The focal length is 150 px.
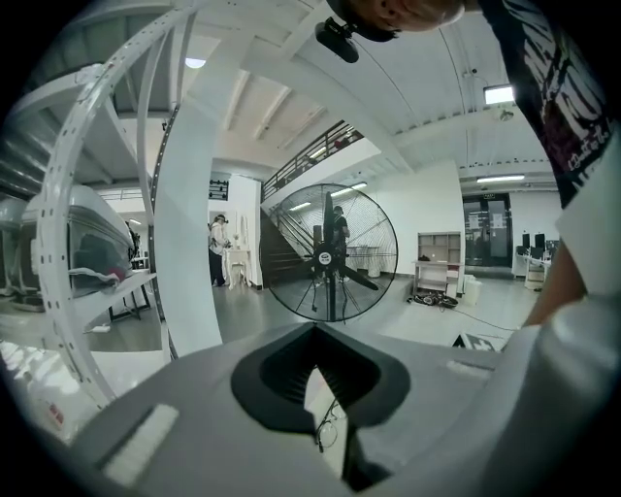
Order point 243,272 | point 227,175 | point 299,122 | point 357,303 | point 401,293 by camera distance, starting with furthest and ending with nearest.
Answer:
point 227,175 > point 299,122 > point 243,272 > point 401,293 > point 357,303

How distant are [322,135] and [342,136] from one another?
54.7 centimetres

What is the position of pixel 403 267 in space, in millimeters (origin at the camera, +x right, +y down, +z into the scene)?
(2035, 394, 2953)

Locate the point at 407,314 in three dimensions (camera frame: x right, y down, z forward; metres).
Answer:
(1.450, 0.980, 1.903)

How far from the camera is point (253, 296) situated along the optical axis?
2.334 m

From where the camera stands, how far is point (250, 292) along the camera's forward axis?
2510mm

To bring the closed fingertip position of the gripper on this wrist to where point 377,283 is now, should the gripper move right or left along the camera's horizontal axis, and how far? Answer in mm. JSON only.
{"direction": "right", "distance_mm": 359}

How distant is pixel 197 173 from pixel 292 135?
6469 millimetres

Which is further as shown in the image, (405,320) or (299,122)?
(299,122)

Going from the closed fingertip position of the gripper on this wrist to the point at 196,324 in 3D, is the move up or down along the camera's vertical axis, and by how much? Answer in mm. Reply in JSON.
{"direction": "down", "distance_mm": 263}

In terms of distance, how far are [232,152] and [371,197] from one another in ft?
17.713

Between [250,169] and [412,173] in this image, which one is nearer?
[412,173]

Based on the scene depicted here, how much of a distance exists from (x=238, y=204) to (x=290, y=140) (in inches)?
169.94

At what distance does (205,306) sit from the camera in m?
0.526

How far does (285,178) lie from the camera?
455.1 cm

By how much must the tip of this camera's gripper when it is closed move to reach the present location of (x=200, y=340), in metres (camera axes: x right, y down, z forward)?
(-0.492, 0.341, 0.378)

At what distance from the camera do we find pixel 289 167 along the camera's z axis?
4324 mm

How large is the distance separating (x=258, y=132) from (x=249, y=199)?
443.8cm

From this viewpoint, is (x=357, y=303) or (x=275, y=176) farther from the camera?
(x=275, y=176)

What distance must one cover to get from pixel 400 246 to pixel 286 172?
4018 millimetres

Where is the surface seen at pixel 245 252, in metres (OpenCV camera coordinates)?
(-1.266, 0.059, 2.647)

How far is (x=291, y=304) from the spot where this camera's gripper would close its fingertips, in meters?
0.756

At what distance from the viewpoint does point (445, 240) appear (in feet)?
7.536

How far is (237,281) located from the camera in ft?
9.283

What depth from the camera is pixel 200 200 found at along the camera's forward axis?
50.3cm

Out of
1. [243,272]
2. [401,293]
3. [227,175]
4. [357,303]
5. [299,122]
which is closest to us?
[357,303]

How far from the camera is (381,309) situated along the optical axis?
2.098 metres
